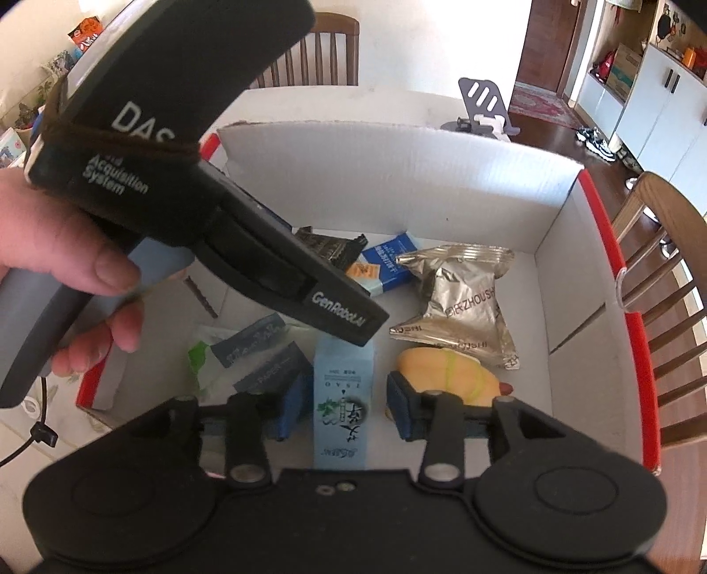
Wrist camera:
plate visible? No.
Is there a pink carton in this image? No.
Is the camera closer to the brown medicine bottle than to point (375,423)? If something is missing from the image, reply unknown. unknown
